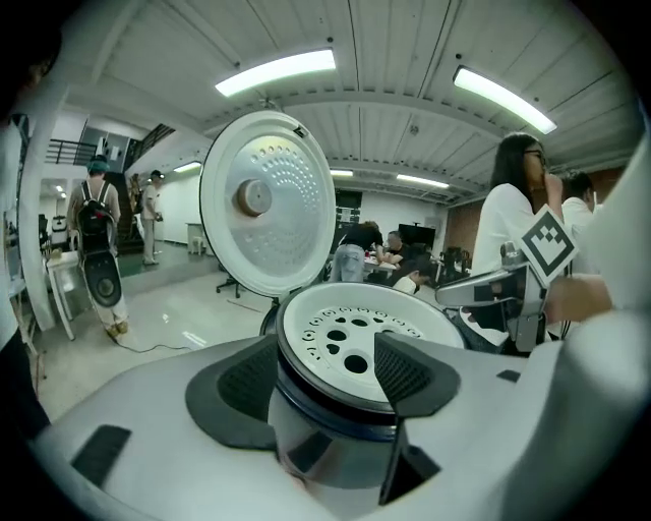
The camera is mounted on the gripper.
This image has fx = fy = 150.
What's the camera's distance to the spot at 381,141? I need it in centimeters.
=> 227.2 cm.
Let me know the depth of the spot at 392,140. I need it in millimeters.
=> 2181 mm.
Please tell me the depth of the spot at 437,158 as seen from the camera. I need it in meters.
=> 2.289 m.
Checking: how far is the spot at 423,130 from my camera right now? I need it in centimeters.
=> 170.4 cm.
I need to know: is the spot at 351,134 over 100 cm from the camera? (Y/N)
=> Y.
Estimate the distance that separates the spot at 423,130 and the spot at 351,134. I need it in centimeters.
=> 119.4 cm.
